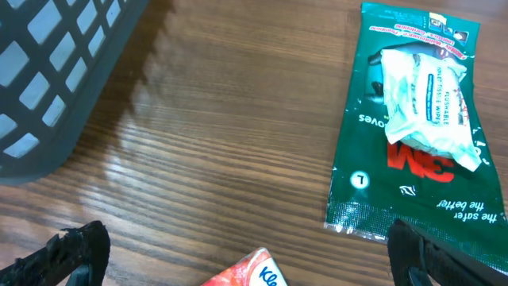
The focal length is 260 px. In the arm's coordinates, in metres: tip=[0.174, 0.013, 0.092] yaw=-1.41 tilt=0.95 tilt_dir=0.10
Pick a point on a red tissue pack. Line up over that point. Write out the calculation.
Red tissue pack: pixel (254, 272)
Where the gripper would land: (240, 257)
Error right in the picture ≈ 0.009 m
Error up in the picture ≈ -0.011 m
Picture right, in the arm's axes = (cos(yaw), sin(yaw)) = (cos(-1.41), sin(-1.41)) = (0.160, -0.987)
Picture up, in the arm's axes = (-sin(yaw), cos(yaw)) = (0.987, 0.160)
Move = error right × picture right + error up × picture up = 0.009 × (0.160, -0.987) + (-0.011) × (0.987, 0.160) = (-0.009, -0.011) m
Goal = tip + move = (0.174, 0.013) + (-0.009, -0.011) = (0.165, 0.002) m
Length of the move = √((-0.009)² + (-0.011)²) = 0.014 m
Lined up before moving (within 0.02 m)? 0.014 < 0.02, so yes
